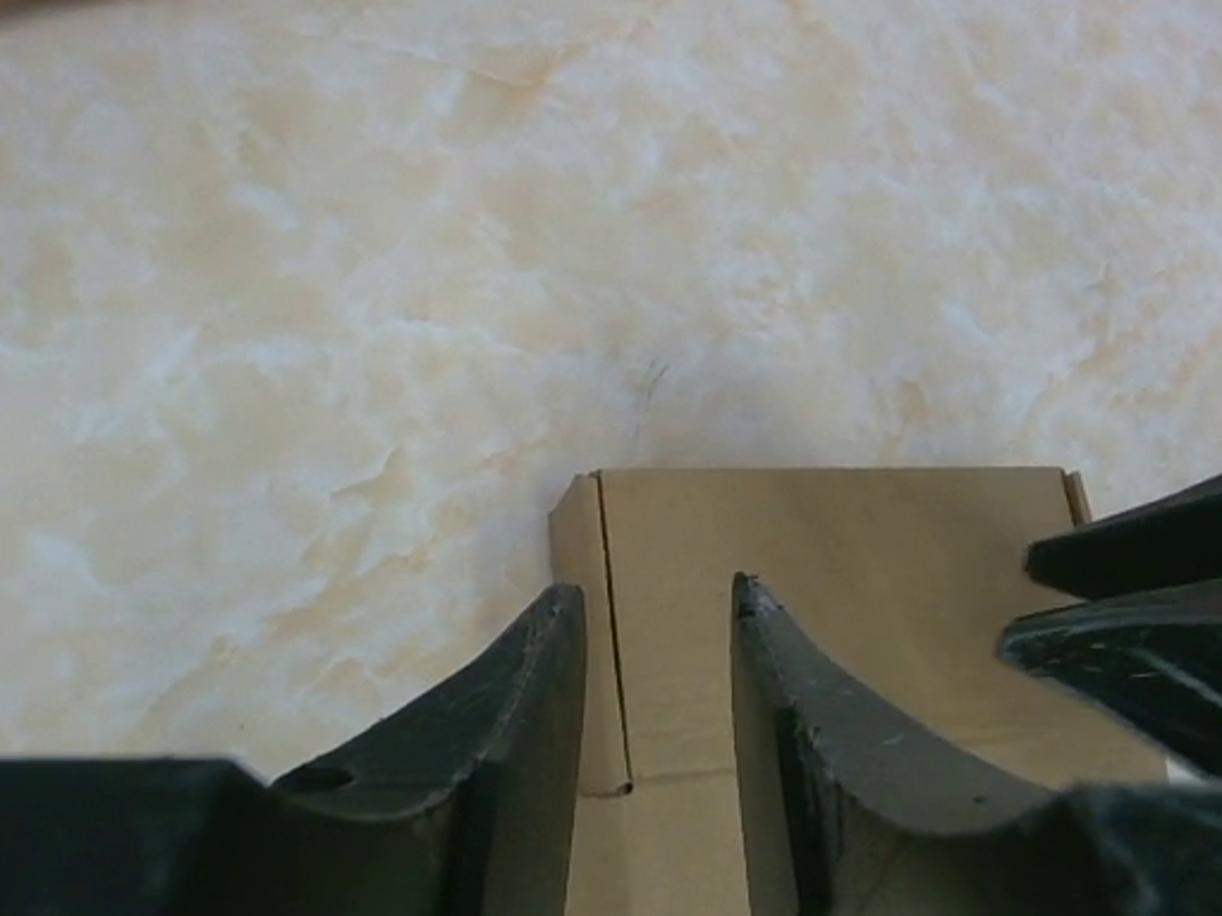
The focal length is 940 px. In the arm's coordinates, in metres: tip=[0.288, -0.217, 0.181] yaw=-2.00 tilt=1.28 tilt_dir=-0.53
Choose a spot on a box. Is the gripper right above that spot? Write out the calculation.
Box: at (900, 565)
Spot straight below the gripper: (492, 736)
Gap right in the picture ≈ 0.118 m
Gap up in the picture ≈ 0.052 m
Picture right, in the arm's axes = (cos(yaw), sin(yaw)) = (cos(-2.00), sin(-2.00)) = (-0.416, -0.909)
Picture up, in the arm's axes = (-sin(yaw), cos(yaw)) = (0.909, -0.416)
Move = gap right × picture right + gap up × picture up = 0.118 × (-0.416, -0.909) + 0.052 × (0.909, -0.416) = (-0.002, -0.129) m
New position = tip + move = (0.288, -0.217) + (-0.002, -0.129) = (0.286, -0.346) m
Distance to move = √((-0.002)² + (-0.129)²) = 0.129 m
Lined up (within 0.02 m)? 0.129 ≥ 0.02, so no
